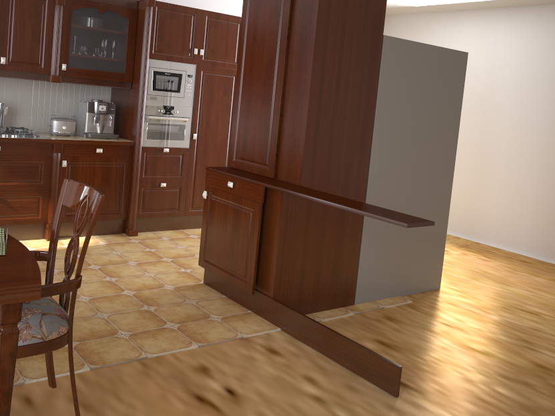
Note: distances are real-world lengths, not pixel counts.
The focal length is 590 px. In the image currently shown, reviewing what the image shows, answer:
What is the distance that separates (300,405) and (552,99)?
14.3 feet

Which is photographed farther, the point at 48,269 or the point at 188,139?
the point at 188,139

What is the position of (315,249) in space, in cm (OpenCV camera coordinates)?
(23, 25, 362)

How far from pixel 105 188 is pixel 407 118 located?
256 centimetres

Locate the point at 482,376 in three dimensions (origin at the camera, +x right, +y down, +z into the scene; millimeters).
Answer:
(1030, 842, 3115)

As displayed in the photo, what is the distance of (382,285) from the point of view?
409cm

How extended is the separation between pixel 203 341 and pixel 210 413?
67 centimetres

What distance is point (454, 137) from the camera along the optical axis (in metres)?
4.29

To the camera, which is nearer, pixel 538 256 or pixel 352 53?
pixel 352 53

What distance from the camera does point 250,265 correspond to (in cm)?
354

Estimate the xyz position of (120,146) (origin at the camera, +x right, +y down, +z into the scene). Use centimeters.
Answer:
(-132, -52, 492)

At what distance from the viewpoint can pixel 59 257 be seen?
4.28 m

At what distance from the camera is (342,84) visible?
11.4 ft

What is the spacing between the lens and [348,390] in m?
2.81

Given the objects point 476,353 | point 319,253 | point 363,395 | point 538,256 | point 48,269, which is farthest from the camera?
point 538,256

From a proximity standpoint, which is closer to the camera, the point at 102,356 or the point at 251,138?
the point at 102,356

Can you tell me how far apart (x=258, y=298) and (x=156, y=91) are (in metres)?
2.32

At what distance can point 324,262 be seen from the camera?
3.69 m

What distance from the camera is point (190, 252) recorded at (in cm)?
477

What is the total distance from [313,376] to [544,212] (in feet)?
12.5

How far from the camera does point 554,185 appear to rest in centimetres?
569

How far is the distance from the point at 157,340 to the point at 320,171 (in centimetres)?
132

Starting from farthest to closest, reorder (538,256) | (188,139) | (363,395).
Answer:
(538,256) > (188,139) > (363,395)
